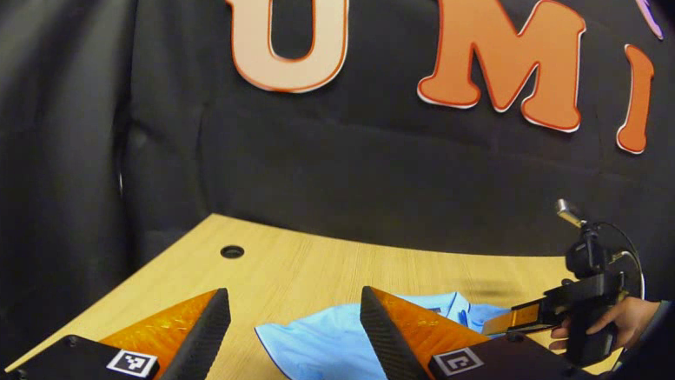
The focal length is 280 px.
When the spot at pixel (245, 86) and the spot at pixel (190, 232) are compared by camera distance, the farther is the spot at pixel (190, 232).
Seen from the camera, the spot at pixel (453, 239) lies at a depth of 61.7 cm.
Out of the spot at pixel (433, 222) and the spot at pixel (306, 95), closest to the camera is the spot at pixel (306, 95).
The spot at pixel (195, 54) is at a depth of 53.6 cm.
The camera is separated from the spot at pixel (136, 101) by 56.2 cm.
